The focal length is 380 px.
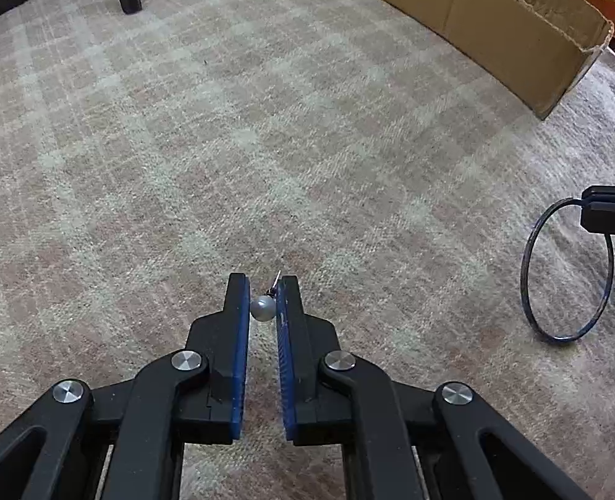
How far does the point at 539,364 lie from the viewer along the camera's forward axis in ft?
0.491

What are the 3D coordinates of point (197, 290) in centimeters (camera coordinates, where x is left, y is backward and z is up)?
(4.2, -14.3, -1.6)

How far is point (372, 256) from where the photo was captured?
0.160 meters

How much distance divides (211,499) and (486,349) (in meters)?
0.123

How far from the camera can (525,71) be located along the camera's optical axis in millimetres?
210

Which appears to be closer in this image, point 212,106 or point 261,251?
point 261,251

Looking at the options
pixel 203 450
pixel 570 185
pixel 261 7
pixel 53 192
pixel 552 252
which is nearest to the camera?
pixel 203 450

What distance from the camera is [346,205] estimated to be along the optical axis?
16.9 centimetres

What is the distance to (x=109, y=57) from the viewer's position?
0.191m

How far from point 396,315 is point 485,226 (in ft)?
0.226

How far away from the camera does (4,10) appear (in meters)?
0.204

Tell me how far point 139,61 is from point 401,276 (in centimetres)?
18.9

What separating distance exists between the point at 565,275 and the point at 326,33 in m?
0.212

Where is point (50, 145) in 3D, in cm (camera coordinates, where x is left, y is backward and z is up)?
(13.1, -15.8, 5.0)

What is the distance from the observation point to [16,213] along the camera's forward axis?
0.139 meters

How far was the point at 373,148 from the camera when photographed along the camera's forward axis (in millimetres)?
186

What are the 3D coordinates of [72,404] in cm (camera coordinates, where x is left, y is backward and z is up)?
(4.6, -6.3, -3.4)

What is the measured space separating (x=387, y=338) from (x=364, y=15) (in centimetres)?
22.9

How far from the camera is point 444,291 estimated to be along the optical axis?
0.158m

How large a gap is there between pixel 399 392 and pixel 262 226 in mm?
96

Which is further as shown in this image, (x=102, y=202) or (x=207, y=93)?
(x=207, y=93)

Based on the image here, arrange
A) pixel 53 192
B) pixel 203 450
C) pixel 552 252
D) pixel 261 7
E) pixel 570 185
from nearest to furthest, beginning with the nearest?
pixel 203 450
pixel 53 192
pixel 552 252
pixel 570 185
pixel 261 7

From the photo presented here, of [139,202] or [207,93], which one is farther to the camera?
[207,93]
